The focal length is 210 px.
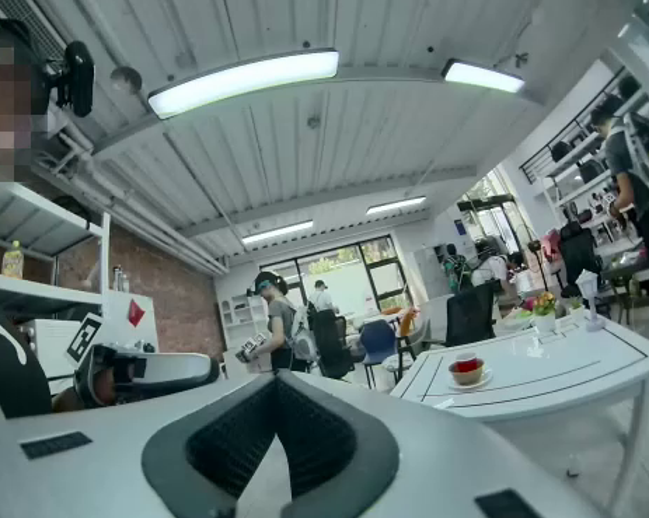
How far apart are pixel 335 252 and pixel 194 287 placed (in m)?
3.01

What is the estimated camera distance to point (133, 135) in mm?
1068

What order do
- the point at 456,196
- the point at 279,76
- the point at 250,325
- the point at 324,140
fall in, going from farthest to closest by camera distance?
the point at 456,196, the point at 250,325, the point at 324,140, the point at 279,76

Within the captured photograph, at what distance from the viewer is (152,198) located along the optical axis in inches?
79.06

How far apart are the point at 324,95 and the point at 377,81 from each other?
0.52 m

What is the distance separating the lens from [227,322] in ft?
13.03

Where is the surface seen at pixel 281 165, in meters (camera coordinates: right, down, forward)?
(-0.497, -1.151, 2.455)

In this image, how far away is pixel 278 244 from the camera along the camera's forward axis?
15.059 ft

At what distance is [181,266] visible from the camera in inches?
119.44

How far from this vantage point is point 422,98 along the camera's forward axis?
2039 mm

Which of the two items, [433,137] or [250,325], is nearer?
[433,137]

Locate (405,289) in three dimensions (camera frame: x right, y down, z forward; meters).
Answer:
(1.874, 0.670, 4.858)

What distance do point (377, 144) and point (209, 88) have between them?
220.2 centimetres

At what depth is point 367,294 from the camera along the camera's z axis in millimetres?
4640

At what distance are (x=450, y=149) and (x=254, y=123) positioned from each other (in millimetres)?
3042

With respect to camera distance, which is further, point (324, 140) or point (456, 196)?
point (456, 196)

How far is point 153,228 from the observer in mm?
1952

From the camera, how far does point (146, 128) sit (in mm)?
1087

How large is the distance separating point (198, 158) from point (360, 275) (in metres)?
3.84

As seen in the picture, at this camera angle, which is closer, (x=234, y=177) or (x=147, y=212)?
(x=147, y=212)

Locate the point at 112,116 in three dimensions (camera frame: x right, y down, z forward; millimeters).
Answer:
(-1589, -1198, 979)

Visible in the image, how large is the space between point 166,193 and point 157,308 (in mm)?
1473

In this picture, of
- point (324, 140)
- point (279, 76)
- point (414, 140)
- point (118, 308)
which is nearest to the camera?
point (118, 308)
